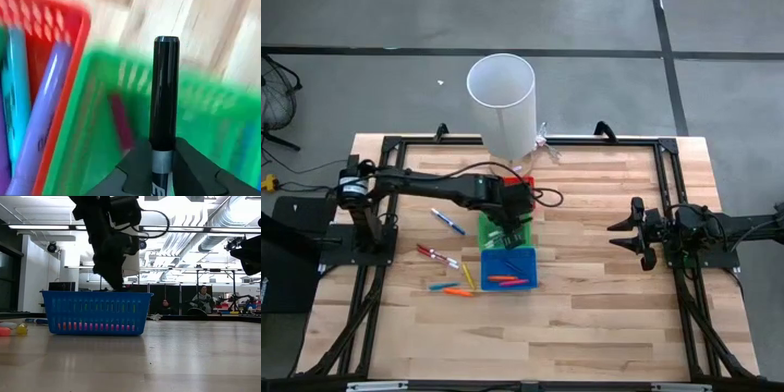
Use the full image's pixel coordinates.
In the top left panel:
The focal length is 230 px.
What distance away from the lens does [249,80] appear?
0.180m

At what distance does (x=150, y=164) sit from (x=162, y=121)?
2.2cm

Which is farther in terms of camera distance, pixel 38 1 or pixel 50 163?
pixel 38 1

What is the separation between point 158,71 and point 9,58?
0.109 metres

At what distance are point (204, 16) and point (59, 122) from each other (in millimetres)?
134

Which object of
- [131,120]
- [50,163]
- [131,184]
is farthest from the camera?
[131,120]

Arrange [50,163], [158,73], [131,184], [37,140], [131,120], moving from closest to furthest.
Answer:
[131,184] < [158,73] < [50,163] < [37,140] < [131,120]

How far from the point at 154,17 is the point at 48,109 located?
0.102 meters

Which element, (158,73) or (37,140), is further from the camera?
(37,140)

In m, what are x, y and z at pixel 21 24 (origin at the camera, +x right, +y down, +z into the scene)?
(-0.073, -0.049, 0.163)

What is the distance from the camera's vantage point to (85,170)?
0.174 m

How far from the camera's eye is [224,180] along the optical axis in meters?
0.065

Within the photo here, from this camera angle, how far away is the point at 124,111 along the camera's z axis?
0.174m

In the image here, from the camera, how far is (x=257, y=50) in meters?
0.181

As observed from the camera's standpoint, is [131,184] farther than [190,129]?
No

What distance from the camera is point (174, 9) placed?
7.13 inches

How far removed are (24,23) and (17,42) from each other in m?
0.014

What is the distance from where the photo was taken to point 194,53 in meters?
0.180

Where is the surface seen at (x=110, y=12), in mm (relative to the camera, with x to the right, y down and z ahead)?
(-15, -64, 180)

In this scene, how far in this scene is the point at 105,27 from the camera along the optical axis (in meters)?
0.179

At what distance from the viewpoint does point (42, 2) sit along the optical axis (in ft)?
0.475

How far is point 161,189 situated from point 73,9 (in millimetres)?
106

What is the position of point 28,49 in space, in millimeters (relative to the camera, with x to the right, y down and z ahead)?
(-73, -35, 174)
